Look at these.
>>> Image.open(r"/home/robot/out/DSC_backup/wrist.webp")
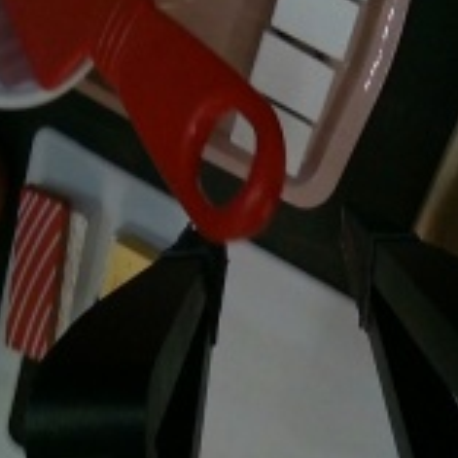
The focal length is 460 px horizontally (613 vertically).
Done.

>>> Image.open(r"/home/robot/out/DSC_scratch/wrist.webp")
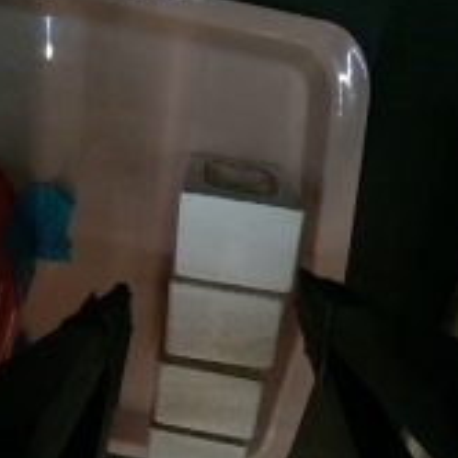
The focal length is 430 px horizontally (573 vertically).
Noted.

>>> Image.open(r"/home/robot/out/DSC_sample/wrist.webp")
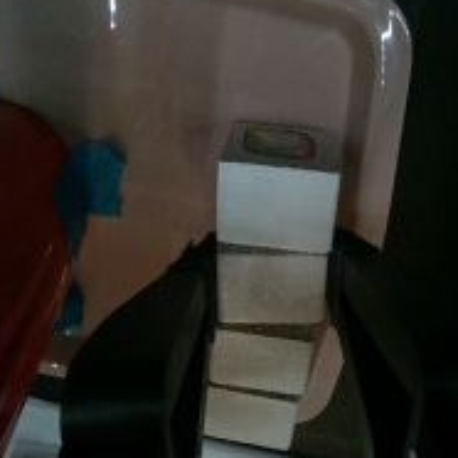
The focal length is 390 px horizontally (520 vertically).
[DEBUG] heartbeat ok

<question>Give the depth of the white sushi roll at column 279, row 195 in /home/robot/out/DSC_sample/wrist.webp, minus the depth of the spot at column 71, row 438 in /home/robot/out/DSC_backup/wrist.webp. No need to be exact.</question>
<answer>4 centimeters.</answer>
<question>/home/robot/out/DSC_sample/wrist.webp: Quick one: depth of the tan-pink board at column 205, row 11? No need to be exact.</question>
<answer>13 centimeters.</answer>
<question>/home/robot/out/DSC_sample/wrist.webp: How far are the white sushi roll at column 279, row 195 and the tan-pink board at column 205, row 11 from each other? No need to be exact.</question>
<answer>6 centimeters.</answer>
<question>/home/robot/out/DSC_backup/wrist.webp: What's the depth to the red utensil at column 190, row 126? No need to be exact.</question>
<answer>12 centimeters.</answer>
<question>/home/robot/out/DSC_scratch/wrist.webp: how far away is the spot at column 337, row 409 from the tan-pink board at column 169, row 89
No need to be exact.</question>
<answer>10 centimeters.</answer>
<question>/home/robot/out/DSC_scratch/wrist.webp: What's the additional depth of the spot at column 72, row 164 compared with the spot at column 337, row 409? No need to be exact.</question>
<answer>4 centimeters.</answer>
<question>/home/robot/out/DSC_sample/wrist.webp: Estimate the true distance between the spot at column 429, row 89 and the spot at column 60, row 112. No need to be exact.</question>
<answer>14 centimeters.</answer>
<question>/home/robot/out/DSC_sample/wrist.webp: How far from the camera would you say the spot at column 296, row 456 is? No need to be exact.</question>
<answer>21 centimeters.</answer>
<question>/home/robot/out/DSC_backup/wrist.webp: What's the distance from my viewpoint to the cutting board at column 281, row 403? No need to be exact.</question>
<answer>30 centimeters.</answer>
